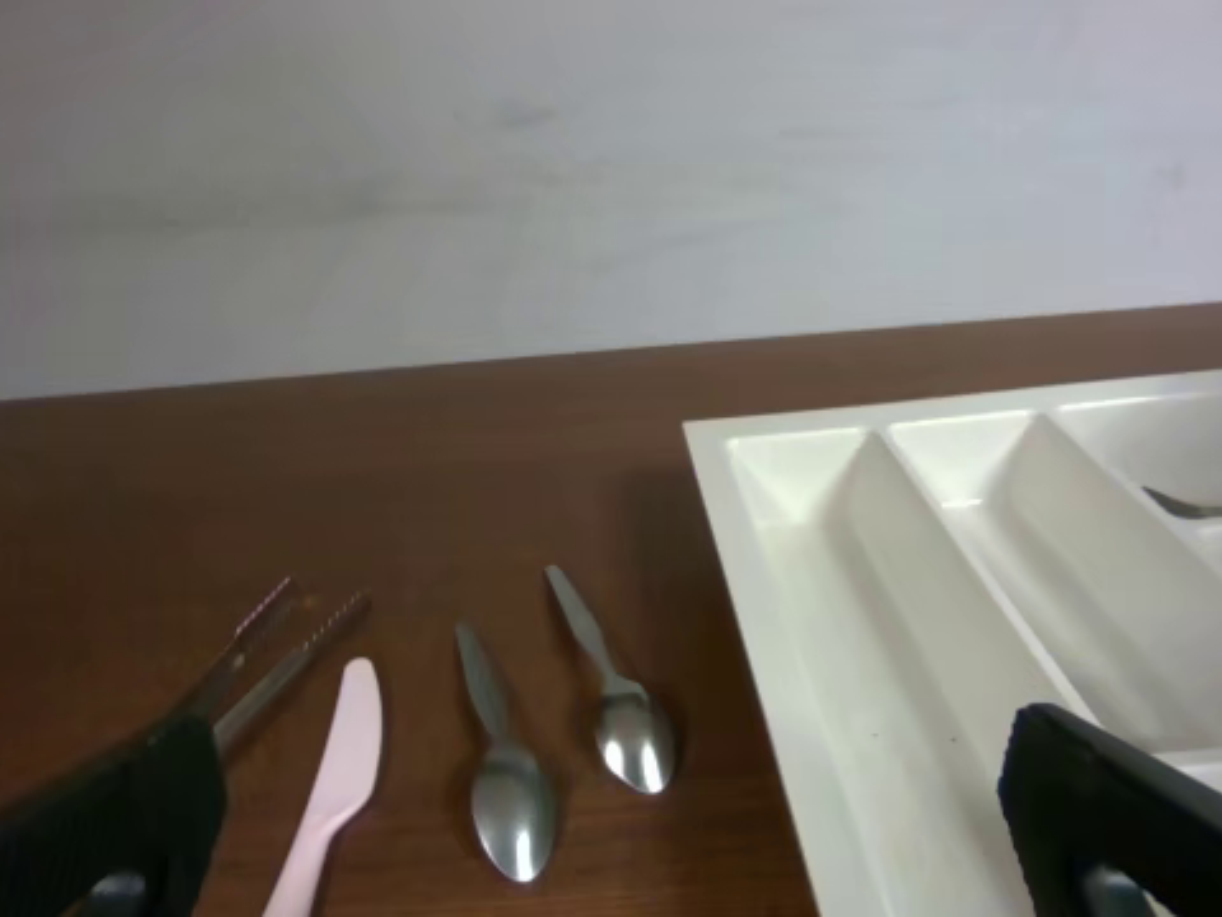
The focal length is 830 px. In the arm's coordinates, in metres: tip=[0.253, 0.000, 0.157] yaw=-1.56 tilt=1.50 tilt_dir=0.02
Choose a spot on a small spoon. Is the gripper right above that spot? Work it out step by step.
Small spoon: pixel (502, 803)
Spot straight below the gripper: below the picture
Error right in the picture ≈ -0.051 m
Error up in the picture ≈ 0.121 m
Picture right, in the arm's axes = (cos(yaw), sin(yaw)) = (cos(-1.56), sin(-1.56)) = (0.011, -1.000)
Picture up, in the arm's axes = (-sin(yaw), cos(yaw)) = (1.000, 0.011)
Move = error right × picture right + error up × picture up = -0.051 × (0.011, -1.000) + 0.121 × (1.000, 0.011) = (0.120, 0.052) m
Goal = tip + move = (0.253, 0.000) + (0.120, 0.052) = (0.373, 0.052) m
Distance to move = √(0.120² + 0.052²) = 0.131 m
Lined up (within 0.02 m)? 0.131 ≥ 0.02, so no
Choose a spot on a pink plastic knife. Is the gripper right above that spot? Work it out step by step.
Pink plastic knife: pixel (332, 775)
Spot straight below the gripper: below the picture
Error right in the picture ≈ -0.117 m
Error up in the picture ≈ 0.137 m
Picture right, in the arm's axes = (cos(yaw), sin(yaw)) = (cos(-1.56), sin(-1.56)) = (0.011, -1.000)
Picture up, in the arm's axes = (-sin(yaw), cos(yaw)) = (1.000, 0.011)
Move = error right × picture right + error up × picture up = -0.117 × (0.011, -1.000) + 0.137 × (1.000, 0.011) = (0.136, 0.119) m
Goal = tip + move = (0.253, 0.000) + (0.136, 0.119) = (0.389, 0.119) m
Distance to move = √(0.136² + 0.119²) = 0.181 m
Lined up (within 0.02 m)? 0.181 ≥ 0.02, so no
